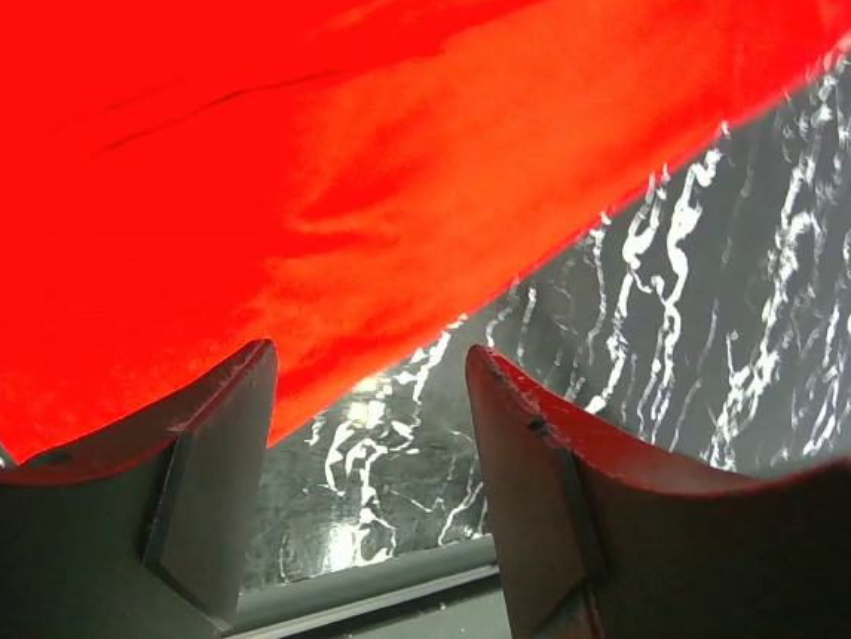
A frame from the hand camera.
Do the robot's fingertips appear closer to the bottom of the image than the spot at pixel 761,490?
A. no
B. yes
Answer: A.
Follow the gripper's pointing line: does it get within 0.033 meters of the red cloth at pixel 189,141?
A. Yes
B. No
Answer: B.
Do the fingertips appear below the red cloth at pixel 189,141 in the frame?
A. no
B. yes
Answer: B.
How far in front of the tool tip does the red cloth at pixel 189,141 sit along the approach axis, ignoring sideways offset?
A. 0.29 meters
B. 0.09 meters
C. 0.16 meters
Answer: B.
